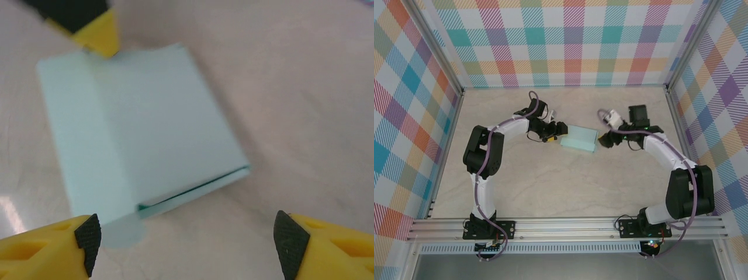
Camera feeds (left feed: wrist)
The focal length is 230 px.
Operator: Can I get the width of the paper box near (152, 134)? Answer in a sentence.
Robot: Width-wise, the paper box near (152, 134) comes in at 144 mm.
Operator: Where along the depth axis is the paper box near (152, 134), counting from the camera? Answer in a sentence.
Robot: The paper box near (152, 134) sits 183 mm from the camera.
